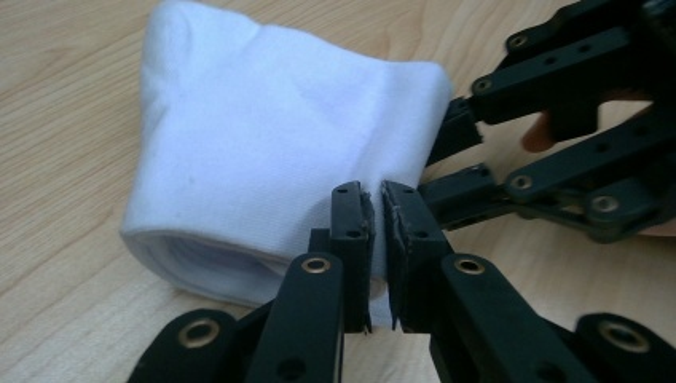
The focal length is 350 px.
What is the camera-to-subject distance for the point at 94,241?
0.12 meters

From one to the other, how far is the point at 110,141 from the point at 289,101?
94mm

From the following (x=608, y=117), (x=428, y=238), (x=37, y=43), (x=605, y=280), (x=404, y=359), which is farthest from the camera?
(x=608, y=117)

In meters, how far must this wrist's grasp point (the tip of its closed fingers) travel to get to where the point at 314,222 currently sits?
0.03

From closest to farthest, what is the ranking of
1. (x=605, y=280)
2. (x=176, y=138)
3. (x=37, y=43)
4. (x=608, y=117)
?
(x=176, y=138), (x=605, y=280), (x=37, y=43), (x=608, y=117)

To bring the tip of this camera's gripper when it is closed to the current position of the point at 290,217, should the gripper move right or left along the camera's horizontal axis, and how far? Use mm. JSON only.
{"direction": "left", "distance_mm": 22}

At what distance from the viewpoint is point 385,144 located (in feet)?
0.33

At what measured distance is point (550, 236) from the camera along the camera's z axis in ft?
0.51

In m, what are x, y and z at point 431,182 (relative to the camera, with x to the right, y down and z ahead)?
(0.034, -0.003, 0.125)

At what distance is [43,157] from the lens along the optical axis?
13.7cm

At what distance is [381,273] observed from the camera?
91 millimetres

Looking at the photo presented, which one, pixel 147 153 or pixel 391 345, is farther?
pixel 391 345

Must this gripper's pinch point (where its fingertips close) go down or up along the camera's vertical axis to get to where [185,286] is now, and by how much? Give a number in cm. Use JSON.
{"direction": "down", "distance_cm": 2.1}

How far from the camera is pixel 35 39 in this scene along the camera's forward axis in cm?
17.1

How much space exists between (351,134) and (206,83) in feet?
0.15

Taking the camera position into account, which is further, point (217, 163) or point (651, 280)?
point (651, 280)

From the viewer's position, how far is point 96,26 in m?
0.18

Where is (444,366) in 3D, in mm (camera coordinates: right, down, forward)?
(21, 35, 69)

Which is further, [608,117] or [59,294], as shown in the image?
[608,117]

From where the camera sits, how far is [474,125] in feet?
0.44

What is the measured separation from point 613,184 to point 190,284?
123 millimetres

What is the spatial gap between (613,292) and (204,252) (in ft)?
0.54

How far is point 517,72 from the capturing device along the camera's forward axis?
0.13 m

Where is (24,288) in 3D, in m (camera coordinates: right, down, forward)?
(-0.102, 0.031, 0.111)

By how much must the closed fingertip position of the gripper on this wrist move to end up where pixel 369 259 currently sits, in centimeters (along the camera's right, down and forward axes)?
(-0.2, 0.8, -3.3)

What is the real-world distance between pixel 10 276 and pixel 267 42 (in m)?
0.11

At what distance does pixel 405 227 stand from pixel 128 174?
11.9 cm
